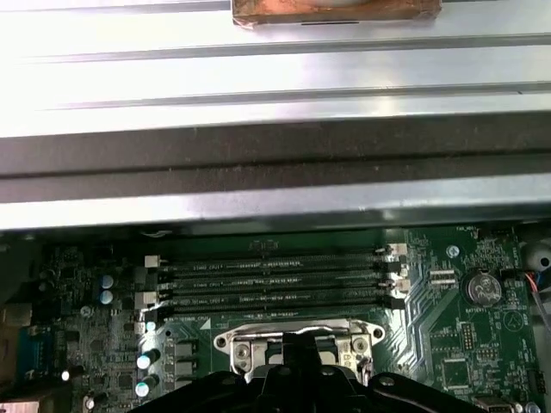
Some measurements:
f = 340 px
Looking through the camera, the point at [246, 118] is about 25.0 centimetres away.
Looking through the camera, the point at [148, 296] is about 19.0 centimetres away.
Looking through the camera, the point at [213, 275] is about 20.9 centimetres away.
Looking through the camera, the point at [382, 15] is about 25.5 centimetres away.
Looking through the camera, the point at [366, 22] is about 25.9 centimetres away.
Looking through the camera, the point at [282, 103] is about 25.1 centimetres away.
